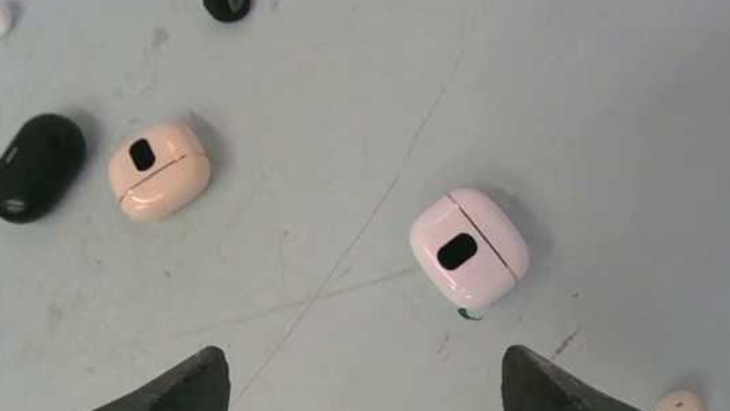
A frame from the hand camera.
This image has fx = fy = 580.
(1) What gripper opening do I need for the white charging case @ 468,246? A rough figure will do.
Solution: 0.04 m
